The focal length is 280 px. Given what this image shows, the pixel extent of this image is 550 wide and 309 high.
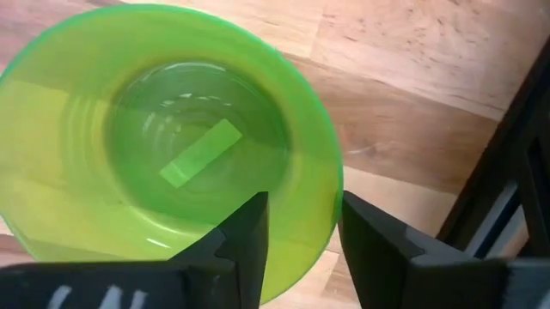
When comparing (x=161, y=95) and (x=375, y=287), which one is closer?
(x=375, y=287)

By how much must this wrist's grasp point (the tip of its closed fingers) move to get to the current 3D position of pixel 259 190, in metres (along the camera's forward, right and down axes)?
(0.030, -0.020, -0.001)

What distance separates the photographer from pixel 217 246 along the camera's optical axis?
0.063 metres

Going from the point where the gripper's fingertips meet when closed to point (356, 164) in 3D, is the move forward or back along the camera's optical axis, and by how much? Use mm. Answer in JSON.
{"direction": "forward", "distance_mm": 34}

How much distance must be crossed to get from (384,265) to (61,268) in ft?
0.210

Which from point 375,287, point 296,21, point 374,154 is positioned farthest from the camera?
point 374,154

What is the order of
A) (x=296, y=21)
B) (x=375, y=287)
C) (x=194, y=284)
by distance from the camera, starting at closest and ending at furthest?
(x=194, y=284) < (x=375, y=287) < (x=296, y=21)

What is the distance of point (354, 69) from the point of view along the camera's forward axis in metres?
0.126

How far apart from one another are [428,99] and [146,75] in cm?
12.8

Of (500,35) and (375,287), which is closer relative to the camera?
(375,287)

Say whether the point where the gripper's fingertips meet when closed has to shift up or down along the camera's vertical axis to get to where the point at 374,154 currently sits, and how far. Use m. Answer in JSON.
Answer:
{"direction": "up", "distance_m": 0.019}

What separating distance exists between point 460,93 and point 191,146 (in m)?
0.130

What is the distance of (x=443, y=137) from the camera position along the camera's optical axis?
0.454ft

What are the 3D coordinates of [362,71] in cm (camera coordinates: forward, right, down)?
(12.7, 3.8, -3.8)

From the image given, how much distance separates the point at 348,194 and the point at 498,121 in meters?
0.096

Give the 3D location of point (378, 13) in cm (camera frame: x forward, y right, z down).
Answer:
(11.9, 4.3, -6.1)

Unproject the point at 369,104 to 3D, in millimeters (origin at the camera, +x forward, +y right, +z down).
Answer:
(132, 43, -24)

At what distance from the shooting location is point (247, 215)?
8.2cm

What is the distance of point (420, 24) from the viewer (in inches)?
4.74

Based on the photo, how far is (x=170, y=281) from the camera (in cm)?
3.5

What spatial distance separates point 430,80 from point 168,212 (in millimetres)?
143

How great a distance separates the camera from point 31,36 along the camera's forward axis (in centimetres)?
11.7

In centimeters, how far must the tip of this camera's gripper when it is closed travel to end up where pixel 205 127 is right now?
5.8

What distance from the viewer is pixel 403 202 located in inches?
5.97

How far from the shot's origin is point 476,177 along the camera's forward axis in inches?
5.64

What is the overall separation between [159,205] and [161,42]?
7.8cm

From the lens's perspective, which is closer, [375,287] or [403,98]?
[375,287]
